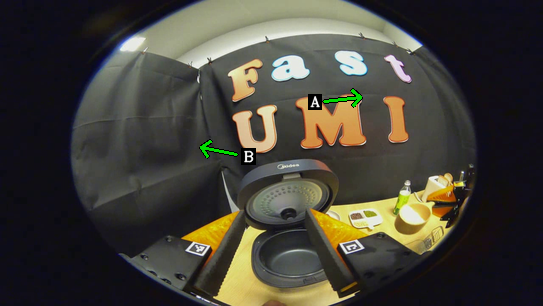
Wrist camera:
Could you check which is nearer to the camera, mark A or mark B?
mark A
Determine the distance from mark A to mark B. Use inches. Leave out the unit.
41.7
